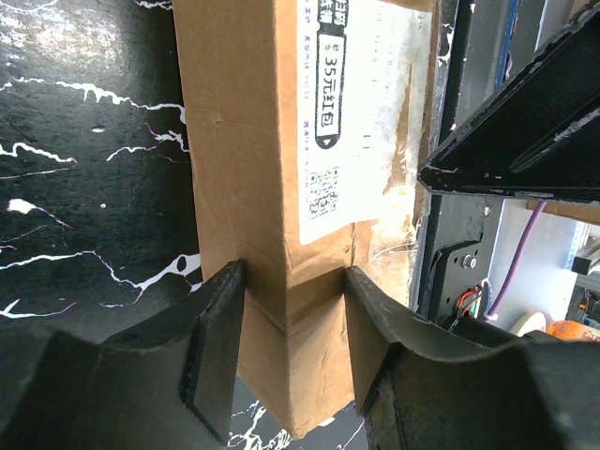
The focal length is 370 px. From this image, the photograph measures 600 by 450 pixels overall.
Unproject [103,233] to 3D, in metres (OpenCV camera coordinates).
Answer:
(-0.080, 0.002, 0.147)

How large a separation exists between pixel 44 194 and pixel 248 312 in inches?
3.40

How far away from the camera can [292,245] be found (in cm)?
11.7

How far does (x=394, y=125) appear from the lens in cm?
13.5

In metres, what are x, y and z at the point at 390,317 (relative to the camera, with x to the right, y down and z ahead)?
(0.023, 0.023, 0.093)

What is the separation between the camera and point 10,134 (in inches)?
4.74

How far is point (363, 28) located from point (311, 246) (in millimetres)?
71

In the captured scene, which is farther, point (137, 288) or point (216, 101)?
point (137, 288)

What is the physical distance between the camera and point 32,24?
11.7 cm

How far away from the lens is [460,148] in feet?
0.45

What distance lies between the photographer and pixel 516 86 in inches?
4.57

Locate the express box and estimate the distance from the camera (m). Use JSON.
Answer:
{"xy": [273, 187], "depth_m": 0.111}

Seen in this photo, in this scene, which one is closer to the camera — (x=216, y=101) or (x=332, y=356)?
(x=216, y=101)

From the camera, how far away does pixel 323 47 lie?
10.4 centimetres

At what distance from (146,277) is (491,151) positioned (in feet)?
0.49

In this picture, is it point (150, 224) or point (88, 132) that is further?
point (150, 224)

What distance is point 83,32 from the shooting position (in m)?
0.13

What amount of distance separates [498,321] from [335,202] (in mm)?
434
